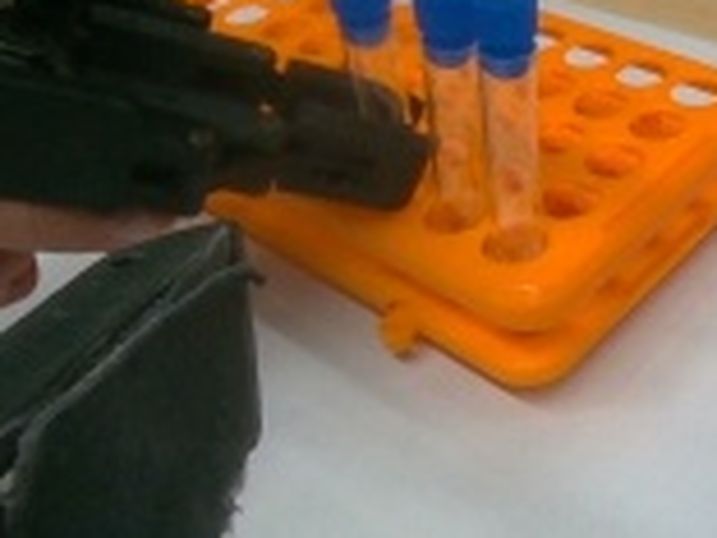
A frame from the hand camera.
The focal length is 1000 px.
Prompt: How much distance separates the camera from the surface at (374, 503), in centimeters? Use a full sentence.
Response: Along the camera's viewing axis, the surface at (374, 503) is 27.6 cm out.

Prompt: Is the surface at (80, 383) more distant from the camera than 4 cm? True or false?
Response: True.

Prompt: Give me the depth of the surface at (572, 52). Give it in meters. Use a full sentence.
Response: The distance between the lens and the surface at (572, 52) is 0.347 m.

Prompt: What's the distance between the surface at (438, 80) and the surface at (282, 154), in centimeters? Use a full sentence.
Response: The segment joining the surface at (438, 80) and the surface at (282, 154) has a length of 4.4 cm.

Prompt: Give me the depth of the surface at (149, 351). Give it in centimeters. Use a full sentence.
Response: The camera is separated from the surface at (149, 351) by 7.8 cm.

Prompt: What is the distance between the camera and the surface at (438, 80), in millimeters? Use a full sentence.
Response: Looking through the camera, the surface at (438, 80) is about 253 mm away.

